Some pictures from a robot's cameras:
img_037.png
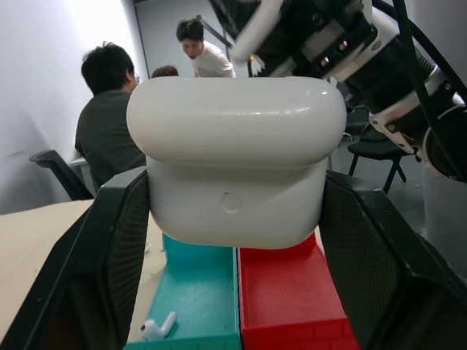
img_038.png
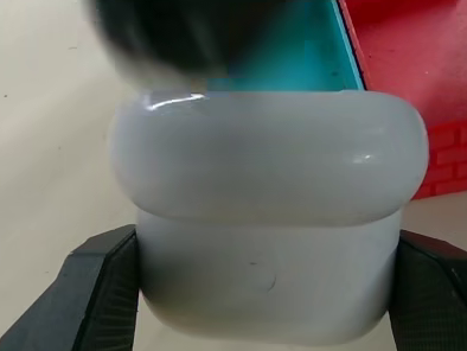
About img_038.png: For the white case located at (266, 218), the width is 5.0 cm.
